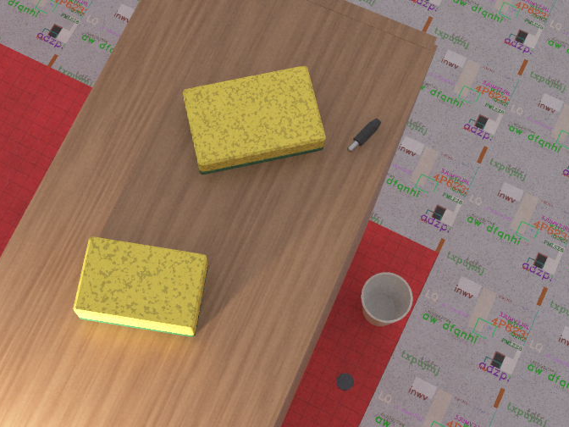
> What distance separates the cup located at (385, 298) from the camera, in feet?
4.8 ft.
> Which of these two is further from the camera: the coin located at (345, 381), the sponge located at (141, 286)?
The coin.
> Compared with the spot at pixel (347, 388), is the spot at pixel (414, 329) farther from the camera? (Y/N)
Y.
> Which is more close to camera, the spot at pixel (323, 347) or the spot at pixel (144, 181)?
The spot at pixel (144, 181).
